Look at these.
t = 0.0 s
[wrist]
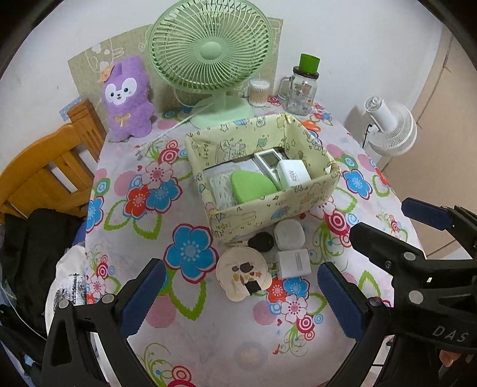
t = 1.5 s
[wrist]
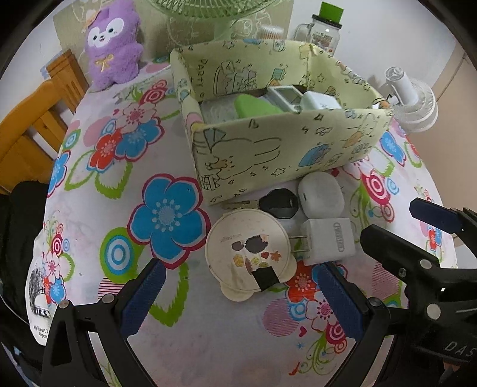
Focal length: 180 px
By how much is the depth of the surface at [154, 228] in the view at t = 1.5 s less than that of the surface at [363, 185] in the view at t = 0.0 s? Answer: 187 millimeters
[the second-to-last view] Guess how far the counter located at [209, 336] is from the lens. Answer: approximately 204 millimeters
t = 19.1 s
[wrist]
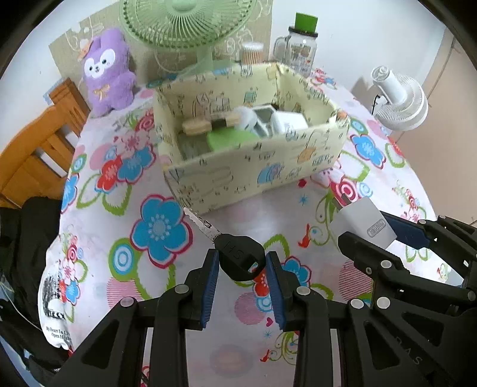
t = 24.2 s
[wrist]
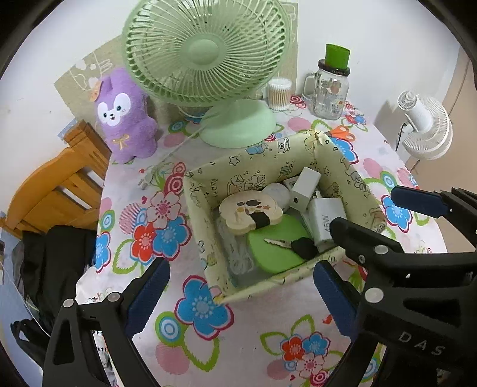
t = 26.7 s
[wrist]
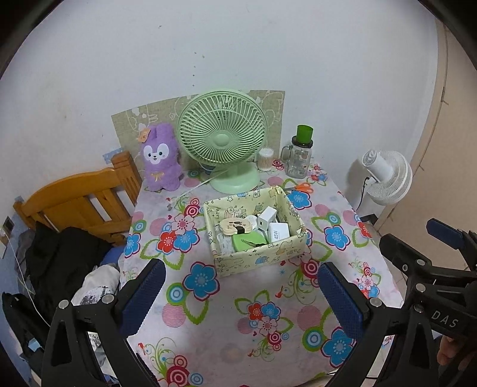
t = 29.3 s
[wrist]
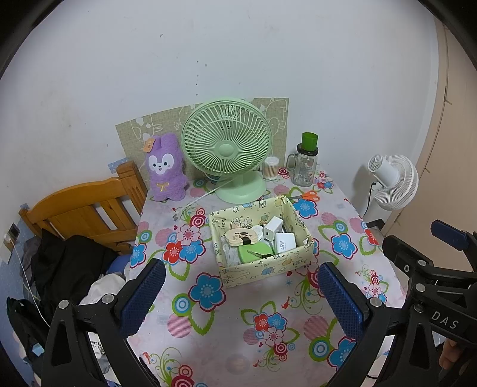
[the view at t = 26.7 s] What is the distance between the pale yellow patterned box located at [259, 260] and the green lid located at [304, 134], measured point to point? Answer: approximately 397 millimeters
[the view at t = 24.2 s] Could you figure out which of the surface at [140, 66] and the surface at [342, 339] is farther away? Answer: the surface at [342, 339]
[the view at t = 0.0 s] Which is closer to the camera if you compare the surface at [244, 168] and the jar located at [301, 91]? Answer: the surface at [244, 168]
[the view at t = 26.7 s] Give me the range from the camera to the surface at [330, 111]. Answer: approximately 591 millimeters
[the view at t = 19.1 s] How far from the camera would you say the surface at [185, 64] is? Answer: approximately 366 millimeters
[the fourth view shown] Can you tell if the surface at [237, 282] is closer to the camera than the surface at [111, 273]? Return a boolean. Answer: true
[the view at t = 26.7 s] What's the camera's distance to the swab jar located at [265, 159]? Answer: approximately 617 millimeters
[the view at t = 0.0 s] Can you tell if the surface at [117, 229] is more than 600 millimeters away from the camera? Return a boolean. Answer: false
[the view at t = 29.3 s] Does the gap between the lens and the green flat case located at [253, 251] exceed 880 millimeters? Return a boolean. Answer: false
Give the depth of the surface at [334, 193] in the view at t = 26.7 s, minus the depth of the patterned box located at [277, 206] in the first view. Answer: 350 millimeters
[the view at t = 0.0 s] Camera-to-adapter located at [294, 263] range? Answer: approximately 238 millimeters
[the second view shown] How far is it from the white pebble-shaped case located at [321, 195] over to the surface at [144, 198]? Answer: approximately 174 millimeters
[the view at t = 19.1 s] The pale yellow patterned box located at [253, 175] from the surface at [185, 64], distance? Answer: approximately 440 millimeters
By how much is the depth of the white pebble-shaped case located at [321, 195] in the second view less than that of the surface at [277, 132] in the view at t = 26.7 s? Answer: 473 millimeters
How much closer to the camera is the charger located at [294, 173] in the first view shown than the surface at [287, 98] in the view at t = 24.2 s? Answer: 92 millimeters
